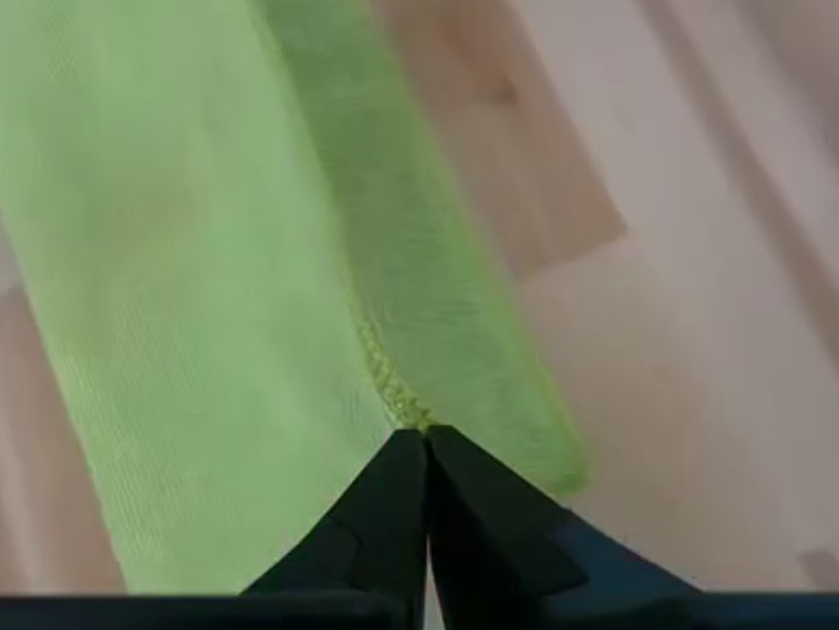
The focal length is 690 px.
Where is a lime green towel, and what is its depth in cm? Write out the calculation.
Position in the image: (276, 319)
Opposite edges: (29, 293), (437, 153)
Apparent span = √((437 − 29)² + (293 − 153)²) = 431 px
Physical span ≈ 15.0 cm
Depth = focal length × physical span ÷ apparent span = 690 × 15.0 ÷ 431 = 24.0 cm
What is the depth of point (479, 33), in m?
0.231
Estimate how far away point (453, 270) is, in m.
0.215
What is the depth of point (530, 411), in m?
0.204
